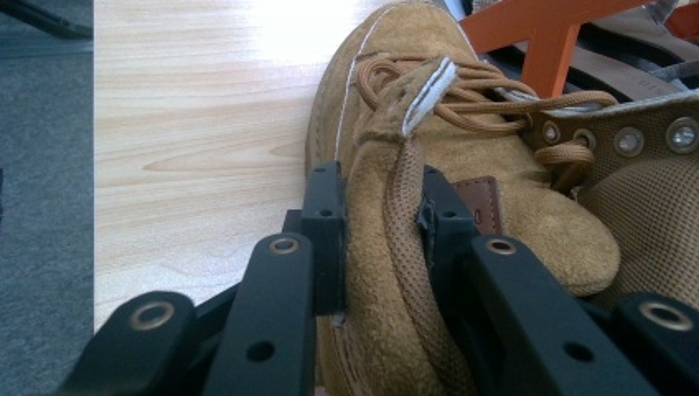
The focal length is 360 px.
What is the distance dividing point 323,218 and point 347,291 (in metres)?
0.019

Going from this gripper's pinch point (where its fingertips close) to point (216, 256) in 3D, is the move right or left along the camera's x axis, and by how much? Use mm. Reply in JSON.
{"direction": "left", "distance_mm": 79}

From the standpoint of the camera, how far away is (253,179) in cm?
22.2

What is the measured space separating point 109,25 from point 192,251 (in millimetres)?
184

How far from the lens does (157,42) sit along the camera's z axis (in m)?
0.254

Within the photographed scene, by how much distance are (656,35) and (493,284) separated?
374mm

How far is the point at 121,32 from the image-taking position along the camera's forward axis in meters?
0.253

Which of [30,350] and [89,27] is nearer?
[30,350]

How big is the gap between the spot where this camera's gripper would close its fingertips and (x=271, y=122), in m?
0.152

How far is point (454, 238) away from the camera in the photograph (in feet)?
0.273

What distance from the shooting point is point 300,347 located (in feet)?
0.170

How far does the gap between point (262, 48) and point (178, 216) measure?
14.2cm

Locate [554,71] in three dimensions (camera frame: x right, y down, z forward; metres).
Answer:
(0.128, -0.079, 0.221)

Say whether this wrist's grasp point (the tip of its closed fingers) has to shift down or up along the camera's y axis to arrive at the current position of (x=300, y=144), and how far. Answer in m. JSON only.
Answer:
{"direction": "up", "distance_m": 0.031}

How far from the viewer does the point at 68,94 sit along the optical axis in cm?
90.0

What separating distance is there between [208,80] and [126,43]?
65mm

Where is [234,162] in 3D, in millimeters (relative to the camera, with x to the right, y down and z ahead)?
(-72, -22, 225)

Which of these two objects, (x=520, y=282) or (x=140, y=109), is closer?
(x=520, y=282)

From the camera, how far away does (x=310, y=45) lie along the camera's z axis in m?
0.278

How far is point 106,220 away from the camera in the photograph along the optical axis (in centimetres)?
19.7

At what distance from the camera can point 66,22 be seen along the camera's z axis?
92.5cm

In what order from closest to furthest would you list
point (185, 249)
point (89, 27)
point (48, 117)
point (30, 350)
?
1. point (185, 249)
2. point (30, 350)
3. point (48, 117)
4. point (89, 27)

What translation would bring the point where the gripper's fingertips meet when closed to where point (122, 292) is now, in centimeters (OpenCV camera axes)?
(-12.2, 5.4, 7.6)

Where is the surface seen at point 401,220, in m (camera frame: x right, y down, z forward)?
(0.013, 0.006, 0.089)

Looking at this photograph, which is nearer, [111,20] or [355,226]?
[355,226]

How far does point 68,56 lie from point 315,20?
99.5 centimetres

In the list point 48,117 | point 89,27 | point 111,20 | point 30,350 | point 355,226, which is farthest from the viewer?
point 89,27
